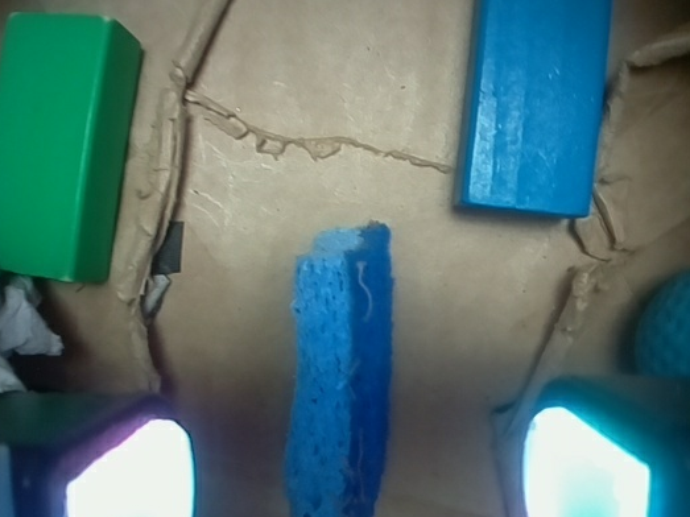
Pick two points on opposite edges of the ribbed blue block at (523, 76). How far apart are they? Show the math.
Real size ≈ 3.0 cm
Opposite edges: (470, 71), (604, 84)
Apparent size = √((604 - 470)² + (84 - 71)²) = 135 px
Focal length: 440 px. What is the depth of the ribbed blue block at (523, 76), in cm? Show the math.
Depth = focal length × real size / apparent size = 440 × 3.0 / 135 = 9.8 cm
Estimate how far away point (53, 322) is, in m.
0.114
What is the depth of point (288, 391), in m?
0.115
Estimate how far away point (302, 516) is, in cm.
9.3
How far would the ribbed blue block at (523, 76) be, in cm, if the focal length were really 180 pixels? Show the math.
Depth = focal length × real size / apparent size = 180 × 3.0 / 135 = 4.0 cm
